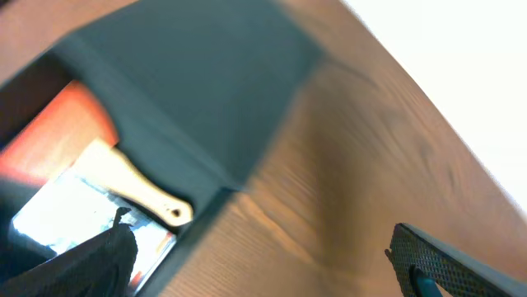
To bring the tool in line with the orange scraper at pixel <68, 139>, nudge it left.
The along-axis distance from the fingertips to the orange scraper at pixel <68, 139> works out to 18.0 centimetres.
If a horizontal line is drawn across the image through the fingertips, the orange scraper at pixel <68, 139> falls above it.
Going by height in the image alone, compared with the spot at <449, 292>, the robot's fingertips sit higher.
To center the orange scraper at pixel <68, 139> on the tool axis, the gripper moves 20.1 centimetres to the left and 3.5 centimetres down.
